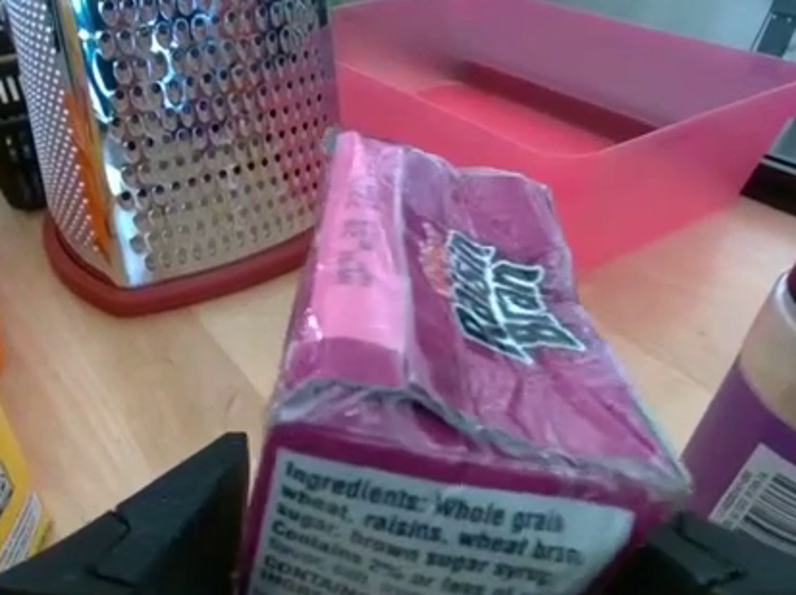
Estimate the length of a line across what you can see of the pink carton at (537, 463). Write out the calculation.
True size: about 4.3 cm
Endpoints: (271, 409), (685, 493)
Apparent size = sqrt((685 - 271)^2 + (493 - 409)^2) = 422 px
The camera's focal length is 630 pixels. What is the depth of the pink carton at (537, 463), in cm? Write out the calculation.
Distance from the camera = focal length * true size / apparent size = 630 * 4.3 / 422 = 6.4 cm
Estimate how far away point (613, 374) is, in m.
0.076
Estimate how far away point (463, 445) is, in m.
0.064
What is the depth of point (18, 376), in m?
0.251
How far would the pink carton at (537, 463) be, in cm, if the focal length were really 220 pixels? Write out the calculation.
Distance from the camera = focal length * true size / apparent size = 220 * 4.3 / 422 = 2.2 cm
